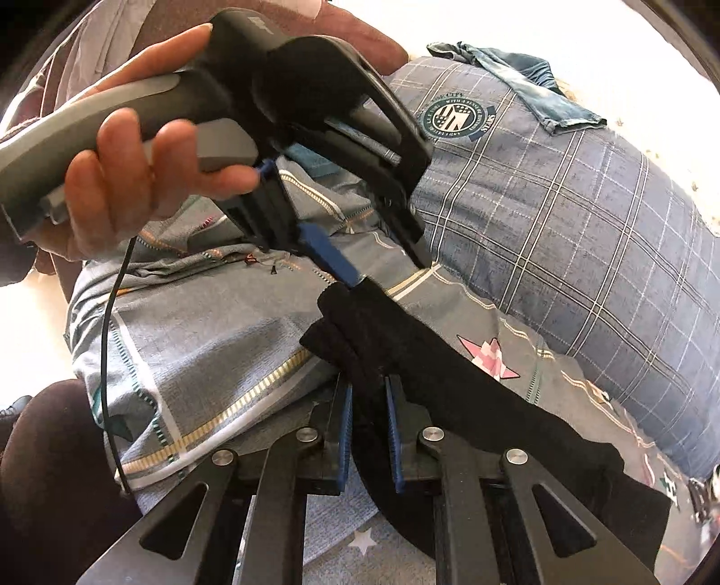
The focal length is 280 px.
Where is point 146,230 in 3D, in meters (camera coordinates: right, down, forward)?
(-0.226, -0.080, 0.210)

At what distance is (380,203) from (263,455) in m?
0.118

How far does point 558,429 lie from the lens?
16.9cm

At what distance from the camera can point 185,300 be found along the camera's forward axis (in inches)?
8.04

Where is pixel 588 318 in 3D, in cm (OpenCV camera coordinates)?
(36.5, 1.7, 34.7)

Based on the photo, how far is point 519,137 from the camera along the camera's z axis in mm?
382

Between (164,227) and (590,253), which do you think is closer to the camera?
(164,227)

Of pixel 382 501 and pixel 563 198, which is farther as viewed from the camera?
pixel 563 198

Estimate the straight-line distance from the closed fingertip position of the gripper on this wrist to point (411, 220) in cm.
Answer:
8.3

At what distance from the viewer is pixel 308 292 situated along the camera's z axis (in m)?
0.267

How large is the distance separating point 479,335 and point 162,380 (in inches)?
11.99

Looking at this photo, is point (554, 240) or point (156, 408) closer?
point (156, 408)

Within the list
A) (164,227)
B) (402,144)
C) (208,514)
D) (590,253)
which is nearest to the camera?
(208,514)

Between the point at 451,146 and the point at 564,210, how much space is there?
0.777ft

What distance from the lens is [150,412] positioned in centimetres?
12.2

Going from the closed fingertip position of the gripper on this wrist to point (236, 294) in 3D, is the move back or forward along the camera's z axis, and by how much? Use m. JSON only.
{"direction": "forward", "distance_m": 0.103}

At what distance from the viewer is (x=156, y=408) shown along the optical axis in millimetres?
125

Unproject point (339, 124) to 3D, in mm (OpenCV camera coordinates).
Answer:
(-12, -84, 107)

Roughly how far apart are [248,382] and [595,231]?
0.520 metres

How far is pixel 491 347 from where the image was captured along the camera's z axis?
285 mm

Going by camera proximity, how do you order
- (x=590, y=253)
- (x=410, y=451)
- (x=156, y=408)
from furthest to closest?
(x=590, y=253) > (x=156, y=408) > (x=410, y=451)

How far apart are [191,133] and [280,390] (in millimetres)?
144

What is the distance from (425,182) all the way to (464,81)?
0.279 meters

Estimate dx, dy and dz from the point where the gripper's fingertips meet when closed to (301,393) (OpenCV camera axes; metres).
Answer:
(-0.042, 0.017, 0.036)

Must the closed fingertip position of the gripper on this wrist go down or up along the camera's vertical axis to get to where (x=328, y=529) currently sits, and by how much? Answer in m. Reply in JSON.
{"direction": "down", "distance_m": 0.083}

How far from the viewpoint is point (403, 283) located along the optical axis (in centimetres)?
34.5

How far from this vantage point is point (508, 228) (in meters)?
0.404
